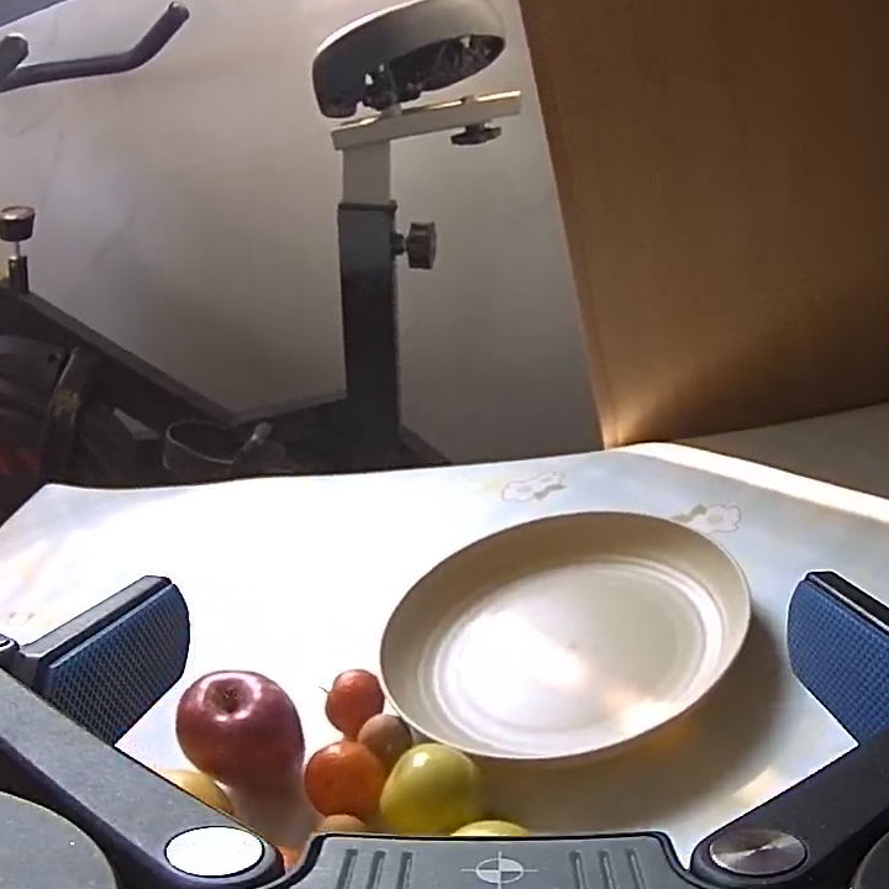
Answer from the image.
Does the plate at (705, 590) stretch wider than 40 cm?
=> No.
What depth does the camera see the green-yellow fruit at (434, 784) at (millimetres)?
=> Roughly 359 mm.
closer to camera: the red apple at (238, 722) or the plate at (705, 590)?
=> The red apple.
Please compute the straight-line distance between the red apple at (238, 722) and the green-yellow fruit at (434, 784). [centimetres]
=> Roughly 10.1 cm.
